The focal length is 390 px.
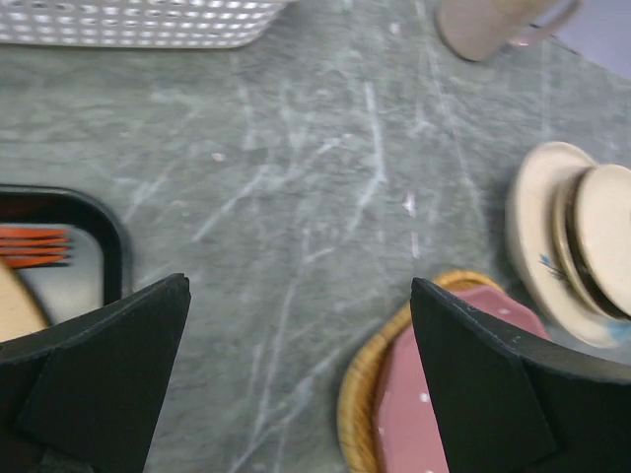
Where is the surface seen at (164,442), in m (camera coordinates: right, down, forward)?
(-0.090, 0.122, 0.229)

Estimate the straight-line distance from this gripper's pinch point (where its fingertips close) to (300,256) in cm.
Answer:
14.7

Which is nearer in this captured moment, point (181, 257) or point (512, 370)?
point (512, 370)

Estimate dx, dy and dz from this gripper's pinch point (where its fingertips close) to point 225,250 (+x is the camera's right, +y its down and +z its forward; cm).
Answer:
(-5.7, -0.9, 12.3)

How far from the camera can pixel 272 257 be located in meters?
0.286

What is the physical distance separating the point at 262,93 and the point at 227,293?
0.165 metres

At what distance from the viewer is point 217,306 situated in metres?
0.261

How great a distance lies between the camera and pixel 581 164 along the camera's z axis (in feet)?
1.355

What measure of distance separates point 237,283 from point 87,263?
93 mm

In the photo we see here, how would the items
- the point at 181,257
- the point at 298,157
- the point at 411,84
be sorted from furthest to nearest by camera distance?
the point at 411,84, the point at 298,157, the point at 181,257

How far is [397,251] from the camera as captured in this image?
1.114 feet

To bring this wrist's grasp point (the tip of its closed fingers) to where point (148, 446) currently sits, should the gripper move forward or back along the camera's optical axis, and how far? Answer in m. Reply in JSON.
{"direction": "back", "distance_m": 0.034}

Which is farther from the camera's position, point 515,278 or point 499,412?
point 515,278

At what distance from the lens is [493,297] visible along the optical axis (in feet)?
1.017

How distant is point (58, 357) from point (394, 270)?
28.5 cm

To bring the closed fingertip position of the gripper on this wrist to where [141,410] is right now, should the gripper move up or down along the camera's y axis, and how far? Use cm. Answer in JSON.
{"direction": "down", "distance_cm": 3.1}

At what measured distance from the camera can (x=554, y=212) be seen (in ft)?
1.183

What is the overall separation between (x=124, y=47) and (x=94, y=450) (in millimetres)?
271

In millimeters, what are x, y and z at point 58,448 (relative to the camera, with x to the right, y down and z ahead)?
(-51, 42, 76)

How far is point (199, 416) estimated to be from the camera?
24.1cm

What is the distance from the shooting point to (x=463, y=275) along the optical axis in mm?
327

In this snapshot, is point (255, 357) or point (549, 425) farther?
point (255, 357)

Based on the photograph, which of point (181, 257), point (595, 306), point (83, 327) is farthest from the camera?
point (595, 306)

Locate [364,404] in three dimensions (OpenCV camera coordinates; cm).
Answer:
(3.4, 11.1, 25.8)

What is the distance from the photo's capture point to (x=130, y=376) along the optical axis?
10.3cm

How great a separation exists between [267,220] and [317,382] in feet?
0.411

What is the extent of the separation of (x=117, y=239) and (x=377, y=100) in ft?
0.866
